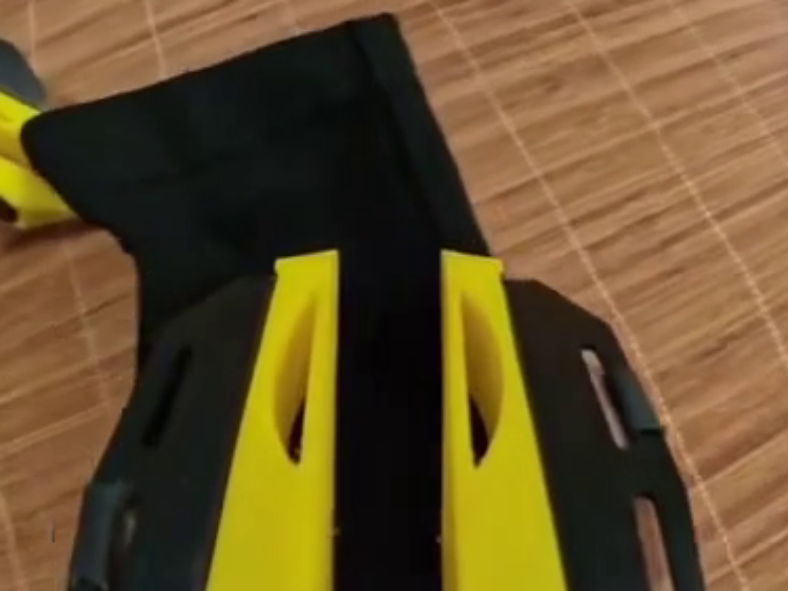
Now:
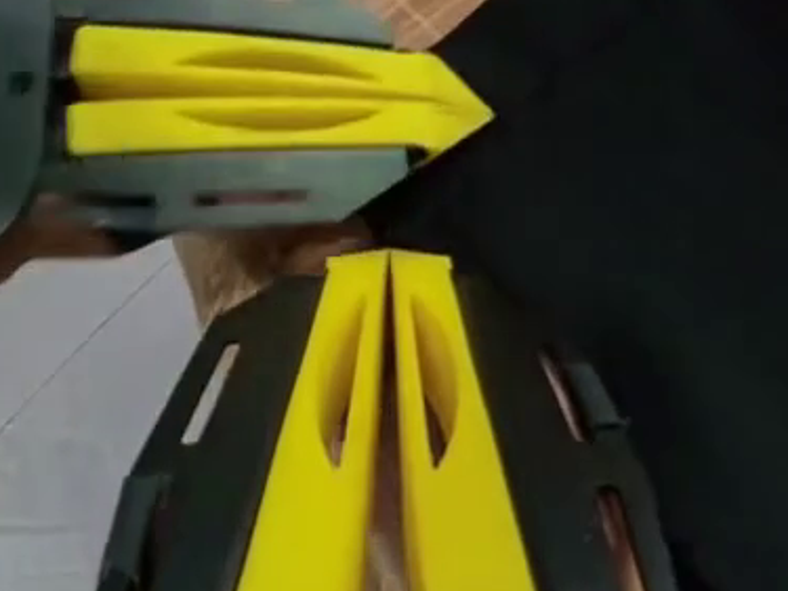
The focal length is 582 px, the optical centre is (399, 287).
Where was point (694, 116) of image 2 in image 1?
[137, 249]
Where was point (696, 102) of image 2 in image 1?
[143, 239]
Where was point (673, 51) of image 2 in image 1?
[148, 196]
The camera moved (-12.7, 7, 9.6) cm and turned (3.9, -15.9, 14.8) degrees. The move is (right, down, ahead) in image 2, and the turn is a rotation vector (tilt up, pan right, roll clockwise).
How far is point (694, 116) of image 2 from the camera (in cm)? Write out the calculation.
Match in image 1: (137, 249)
Lens distortion: too large to triangulate
Depth ~ 15.3 cm
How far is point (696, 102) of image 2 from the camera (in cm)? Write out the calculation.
Match in image 1: (143, 239)
Lens distortion: too large to triangulate
Depth ~ 15.4 cm
